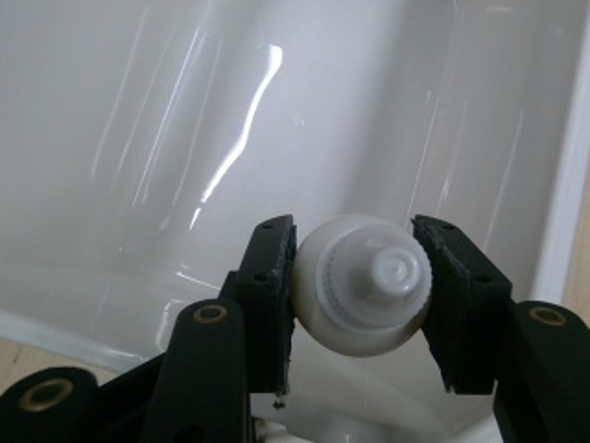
From where the picture was taken, the point at [80, 26] is about two hundred fifty millimetres away.
The depth of the point at [585, 235] is two hundred nineteen millimetres.
Looking through the camera, the point at [200, 272] is about two hundred twenty-four millimetres away.
The range from the camera to the point at [185, 279] is two hundred twenty-four millimetres.
The camera depth at the point at [329, 30] is two hundred forty millimetres.
From where the picture was taken, the point at [6, 360] is about two hundred twenty-two millimetres away.
The depth of the point at [192, 203] is two hundred twenty-nine millimetres.
The actual distance between the point at [329, 30] and the point at [200, 272] is close to one hundred sixty-one millimetres.
